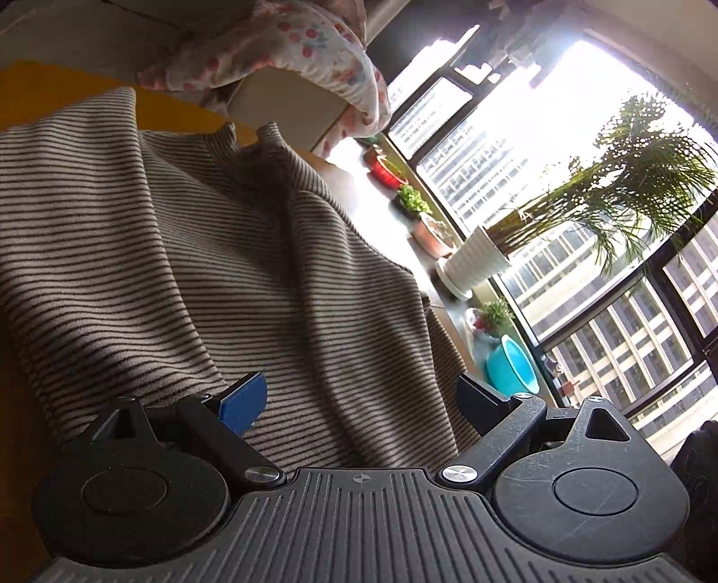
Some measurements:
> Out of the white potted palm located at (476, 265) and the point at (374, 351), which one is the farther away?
The white potted palm located at (476, 265)
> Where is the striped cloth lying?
The striped cloth is lying on a brownish-yellow table-like surface.
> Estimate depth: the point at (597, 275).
Approx. 5.6 feet
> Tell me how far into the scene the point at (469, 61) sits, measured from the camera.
Approx. 7.0 feet
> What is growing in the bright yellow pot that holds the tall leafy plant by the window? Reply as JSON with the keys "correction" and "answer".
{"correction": "The tall plant's pot is white, not bright yellow", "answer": "a palm-like plant with long thin green leaves"}
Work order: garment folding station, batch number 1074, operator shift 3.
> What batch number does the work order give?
Batch 1074
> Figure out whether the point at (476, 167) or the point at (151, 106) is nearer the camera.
The point at (151, 106)
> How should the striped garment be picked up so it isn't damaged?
Pinch a fold gently, lift slowly
